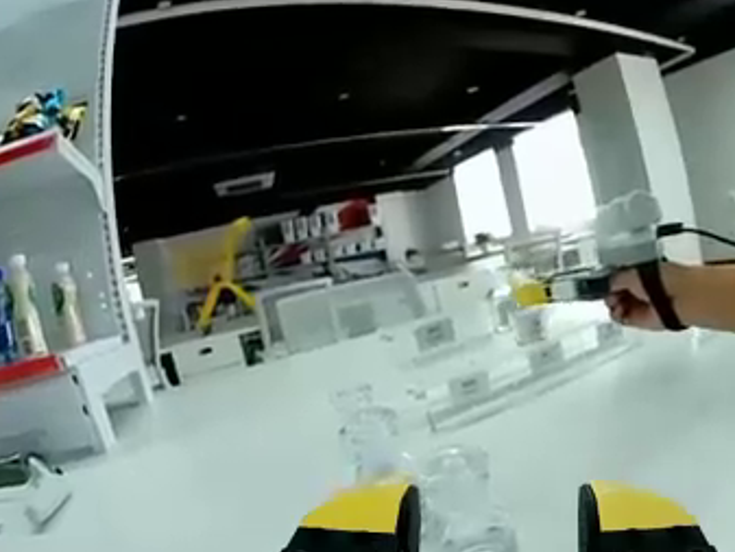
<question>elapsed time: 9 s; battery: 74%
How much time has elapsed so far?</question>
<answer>So far, 9 seconds have elapsed.</answer>
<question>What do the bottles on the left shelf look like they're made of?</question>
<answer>Probably plastic</answer>
<question>Between the rack @ column 504, row 363 and the point @ column 723, row 428, which is at greater depth?</question>
<answer>the rack</answer>
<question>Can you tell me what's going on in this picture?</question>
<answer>A tilted view of a bright room with a dark ceiling shows clear items on a white surface, shelves with bottles on the left, and a person's arm reaching in from the right with a device strapped to it.</answer>
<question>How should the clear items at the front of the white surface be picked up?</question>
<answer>Grip them gently and keep them steady, since they could tip over or crack if squeezed hard.</answer>
